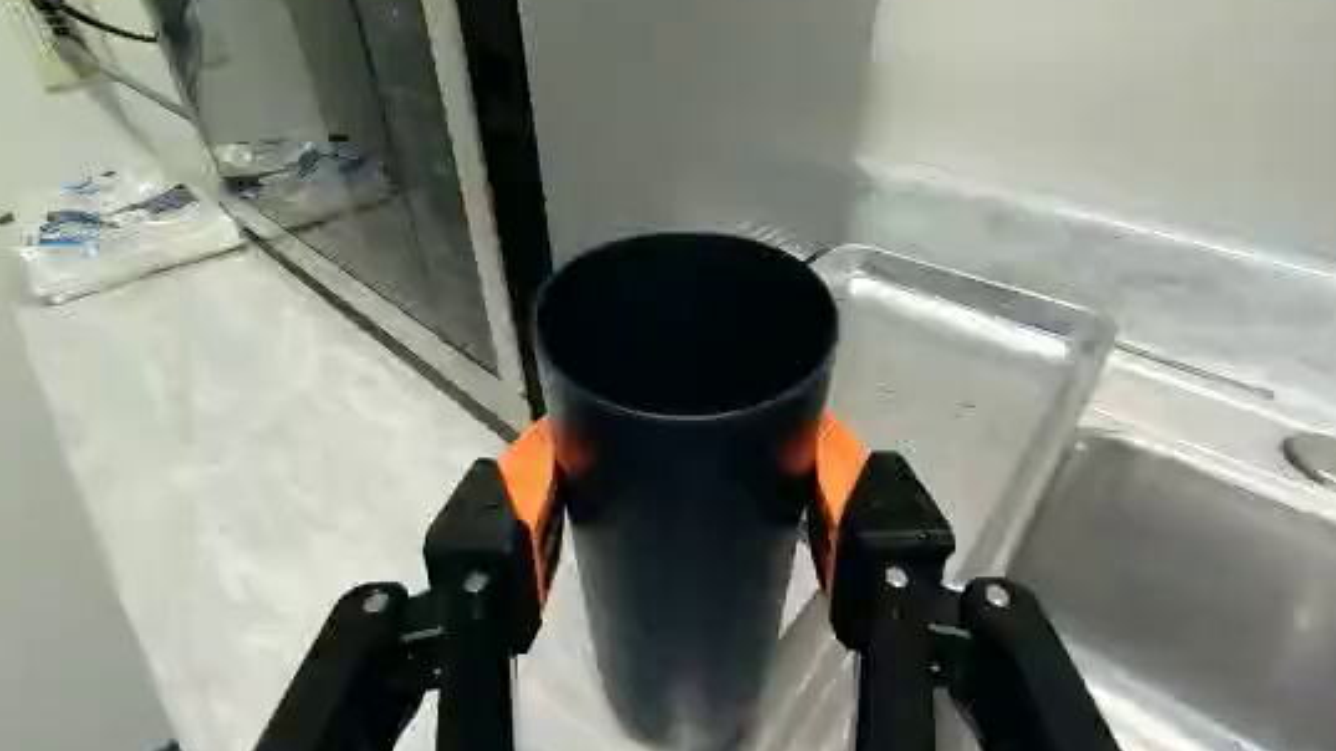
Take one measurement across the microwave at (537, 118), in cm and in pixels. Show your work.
Physical size ≈ 59.1 cm
Edges: (173, 66), (846, 162)
Size in the image = √((846 − 173)² + (162 − 66)²) = 680 px
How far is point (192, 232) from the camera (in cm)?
60.1
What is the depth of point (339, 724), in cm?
9.7
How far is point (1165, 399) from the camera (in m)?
0.422
